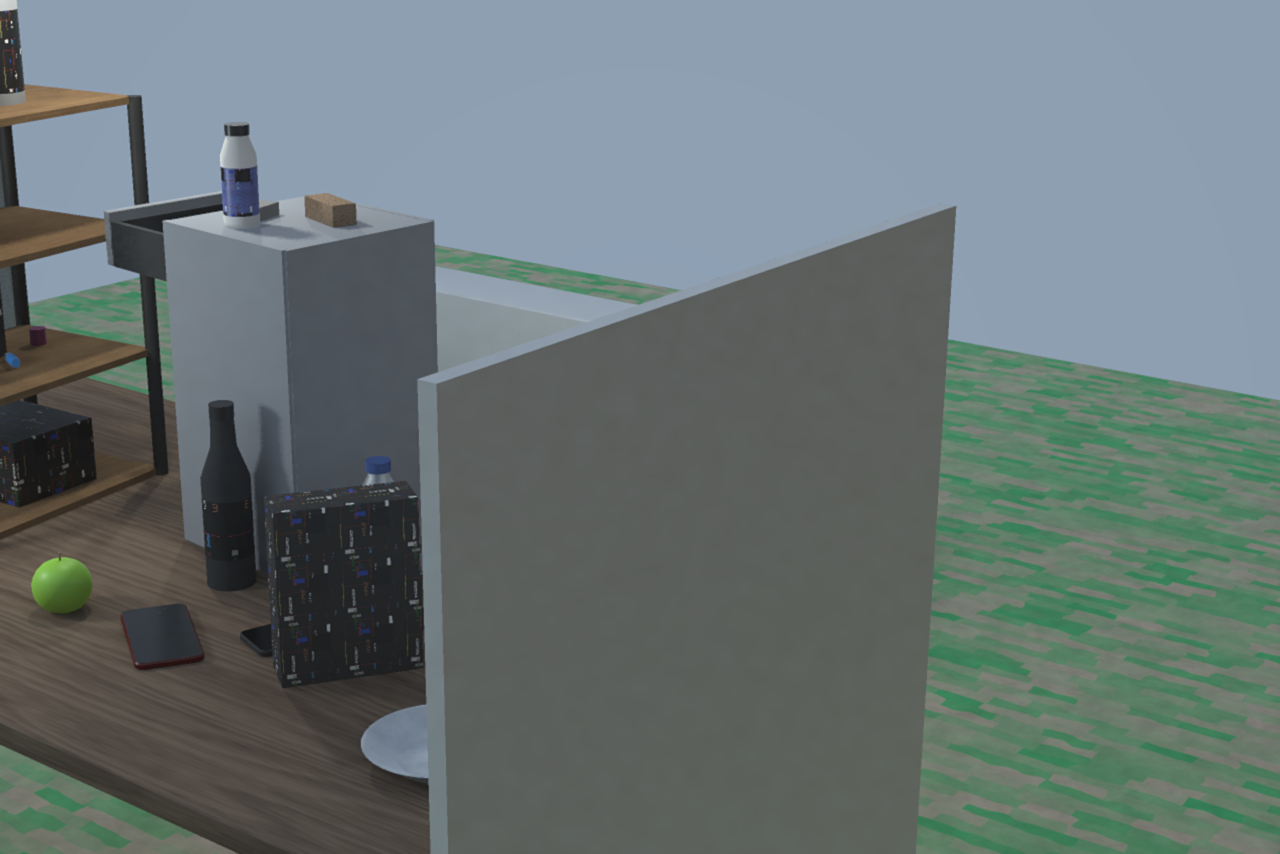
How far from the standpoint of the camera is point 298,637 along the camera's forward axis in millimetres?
2053

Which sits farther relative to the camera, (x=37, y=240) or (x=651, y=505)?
(x=37, y=240)

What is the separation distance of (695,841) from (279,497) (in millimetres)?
575

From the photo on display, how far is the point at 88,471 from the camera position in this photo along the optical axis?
2648 mm

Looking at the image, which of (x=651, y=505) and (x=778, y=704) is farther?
(x=778, y=704)

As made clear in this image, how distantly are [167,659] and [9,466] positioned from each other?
572mm

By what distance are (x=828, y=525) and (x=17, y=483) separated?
1151 mm

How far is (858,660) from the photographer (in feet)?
7.113

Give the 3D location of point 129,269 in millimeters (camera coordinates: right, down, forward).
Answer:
(-658, -203, 2447)

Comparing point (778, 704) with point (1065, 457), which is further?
point (1065, 457)

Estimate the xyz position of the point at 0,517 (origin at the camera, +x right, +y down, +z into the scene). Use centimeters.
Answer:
(-84.8, 12.0, 251.9)

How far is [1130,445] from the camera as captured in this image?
18.958ft

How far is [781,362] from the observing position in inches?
74.67

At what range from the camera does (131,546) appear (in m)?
2.452

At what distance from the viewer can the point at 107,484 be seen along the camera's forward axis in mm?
2644

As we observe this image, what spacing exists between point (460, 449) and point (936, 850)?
2267 millimetres

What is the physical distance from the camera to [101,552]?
243.2 cm
